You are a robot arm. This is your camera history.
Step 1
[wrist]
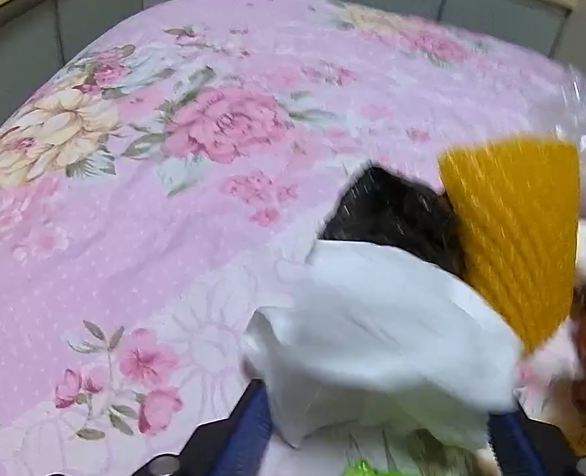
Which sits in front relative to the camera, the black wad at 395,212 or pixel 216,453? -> pixel 216,453
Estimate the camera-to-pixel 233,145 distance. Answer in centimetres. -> about 22 cm
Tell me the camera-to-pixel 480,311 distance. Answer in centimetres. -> about 10 cm
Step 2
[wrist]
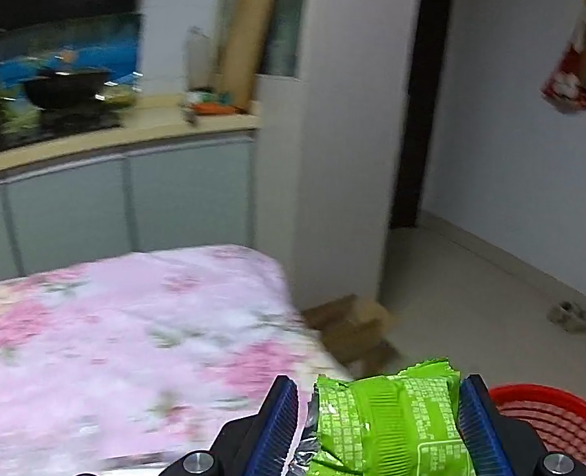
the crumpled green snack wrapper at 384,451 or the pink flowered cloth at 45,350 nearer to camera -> the crumpled green snack wrapper
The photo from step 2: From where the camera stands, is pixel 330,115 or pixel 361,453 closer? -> pixel 361,453
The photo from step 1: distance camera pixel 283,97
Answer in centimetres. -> about 26 cm
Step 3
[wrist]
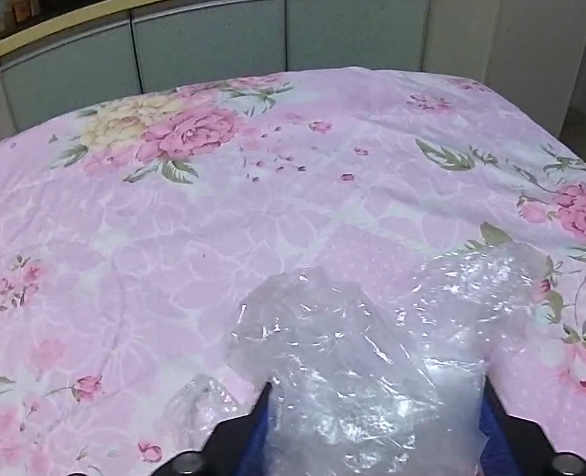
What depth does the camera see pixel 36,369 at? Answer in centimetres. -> about 16 cm
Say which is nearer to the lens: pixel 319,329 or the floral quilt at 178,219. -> pixel 319,329
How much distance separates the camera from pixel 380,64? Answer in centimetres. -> about 101 cm
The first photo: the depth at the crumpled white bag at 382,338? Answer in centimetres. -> about 9 cm
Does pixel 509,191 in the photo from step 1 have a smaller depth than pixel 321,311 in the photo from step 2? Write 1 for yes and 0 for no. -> 1
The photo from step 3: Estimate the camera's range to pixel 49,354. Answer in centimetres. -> about 16 cm
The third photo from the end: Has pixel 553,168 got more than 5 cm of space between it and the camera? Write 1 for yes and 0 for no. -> 1
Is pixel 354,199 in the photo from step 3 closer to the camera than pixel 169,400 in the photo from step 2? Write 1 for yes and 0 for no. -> 1
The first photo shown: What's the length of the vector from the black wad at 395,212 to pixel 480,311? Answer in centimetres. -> about 5 cm
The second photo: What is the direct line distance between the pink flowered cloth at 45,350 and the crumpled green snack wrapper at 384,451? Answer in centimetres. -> about 39 cm
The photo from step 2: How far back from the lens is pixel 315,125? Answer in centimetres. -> about 97 cm
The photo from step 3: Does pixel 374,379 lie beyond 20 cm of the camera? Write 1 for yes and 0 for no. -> 0
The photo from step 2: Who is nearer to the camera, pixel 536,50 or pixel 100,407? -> pixel 100,407
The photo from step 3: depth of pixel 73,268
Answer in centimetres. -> about 20 cm
